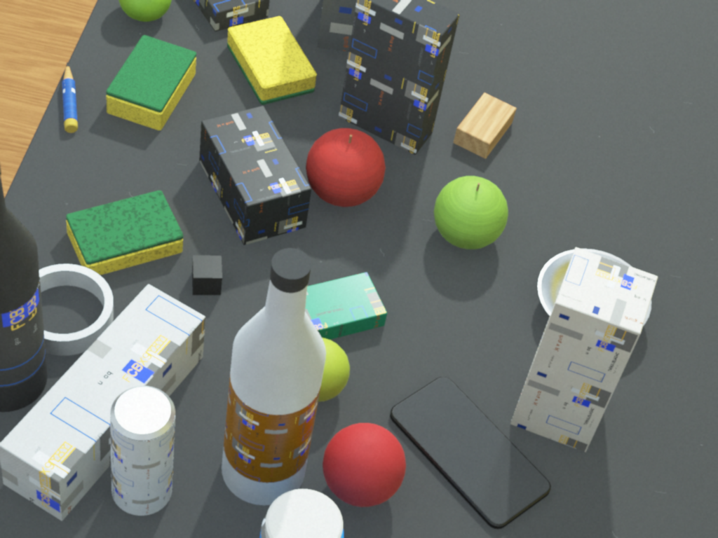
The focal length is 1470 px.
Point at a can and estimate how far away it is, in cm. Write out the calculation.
Position in the image: (141, 450)
Opposite edges: (111, 451), (173, 451)
Apparent size = 173 - 111 = 62 px
Physical size: about 5.2 cm
Distance = focal length * physical size / apparent size = 1470 * 5.2 / 62 = 123.3 cm
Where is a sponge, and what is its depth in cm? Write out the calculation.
Position in the image: (271, 60)
Opposite edges: (244, 75), (298, 44)
Apparent size = sqrt((298 - 244)^2 + (75 - 44)^2) = 62 px
Physical size: about 7.2 cm
Distance = focal length * physical size / apparent size = 1470 * 7.2 / 62 = 170.7 cm
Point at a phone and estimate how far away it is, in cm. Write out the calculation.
Position in the image: (470, 452)
Opposite edges: (416, 392), (526, 511)
Apparent size = sqrt((526 - 416)^2 + (511 - 392)^2) = 162 px
Physical size: about 15.5 cm
Distance = focal length * physical size / apparent size = 1470 * 15.5 / 162 = 140.6 cm
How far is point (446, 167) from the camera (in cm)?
159.9
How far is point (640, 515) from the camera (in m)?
1.36
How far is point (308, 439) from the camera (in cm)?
126.6
